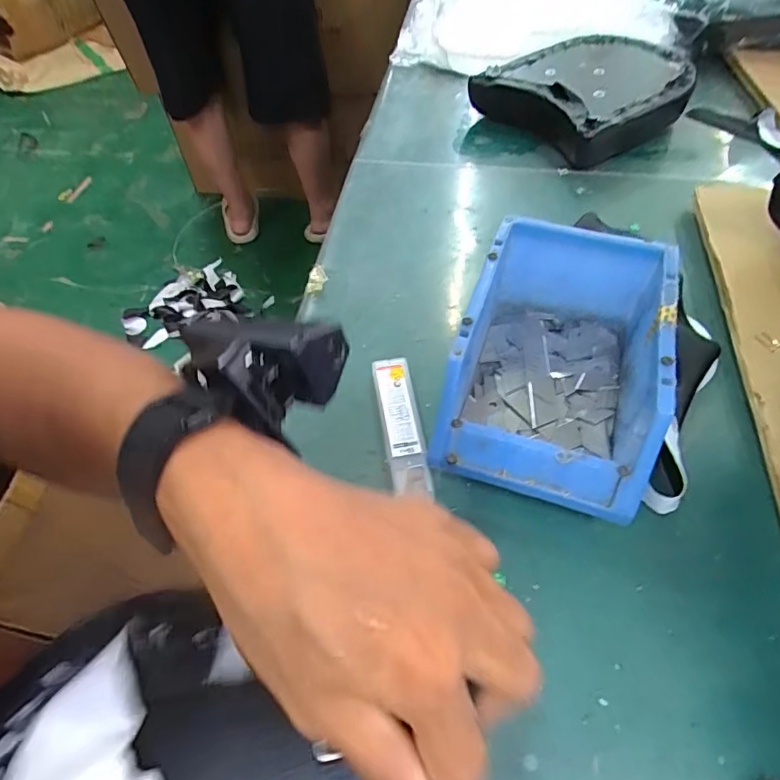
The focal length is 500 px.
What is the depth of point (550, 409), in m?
0.28
